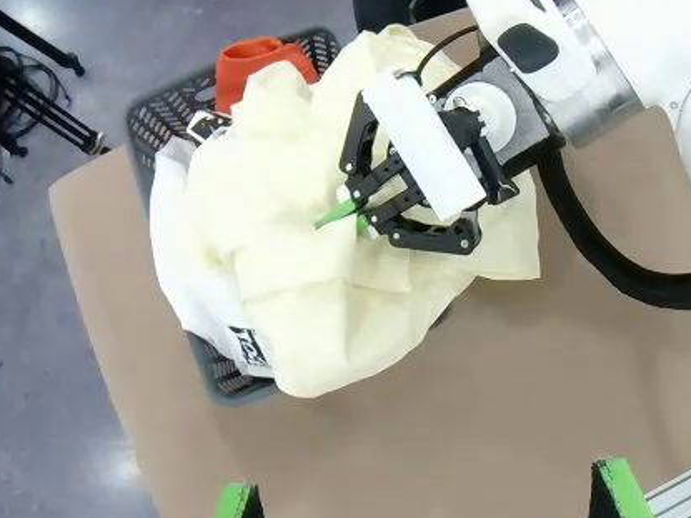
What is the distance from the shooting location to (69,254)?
0.66 m

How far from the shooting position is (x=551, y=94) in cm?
29.9

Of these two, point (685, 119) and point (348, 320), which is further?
point (348, 320)

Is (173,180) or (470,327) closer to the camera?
(173,180)

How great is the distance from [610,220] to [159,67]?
4.627 feet

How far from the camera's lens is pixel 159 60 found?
1639 mm

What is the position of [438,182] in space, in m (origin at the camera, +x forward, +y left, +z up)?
(0.277, -0.043, 0.036)

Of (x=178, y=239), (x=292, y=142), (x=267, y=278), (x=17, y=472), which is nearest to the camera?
(x=267, y=278)

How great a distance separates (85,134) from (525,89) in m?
1.44

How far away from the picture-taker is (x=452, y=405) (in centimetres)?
60.4

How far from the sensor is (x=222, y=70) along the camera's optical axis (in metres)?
0.53

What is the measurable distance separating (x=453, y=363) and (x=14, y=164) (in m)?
1.57

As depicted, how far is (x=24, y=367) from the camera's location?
5.056 feet

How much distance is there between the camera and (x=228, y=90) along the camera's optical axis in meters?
0.55

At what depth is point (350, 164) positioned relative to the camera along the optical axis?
39.4 centimetres

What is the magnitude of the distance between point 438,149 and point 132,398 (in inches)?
19.54

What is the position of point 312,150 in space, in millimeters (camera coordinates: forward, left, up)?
(441, 25, 80)

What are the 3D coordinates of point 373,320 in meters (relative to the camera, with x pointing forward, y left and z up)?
(0.433, -0.020, -0.044)

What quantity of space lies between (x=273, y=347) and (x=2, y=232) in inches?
61.15

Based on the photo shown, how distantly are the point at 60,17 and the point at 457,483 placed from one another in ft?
6.02

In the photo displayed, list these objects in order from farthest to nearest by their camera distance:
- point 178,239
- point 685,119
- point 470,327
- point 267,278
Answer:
point 470,327 → point 178,239 → point 267,278 → point 685,119

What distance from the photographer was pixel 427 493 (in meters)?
0.59
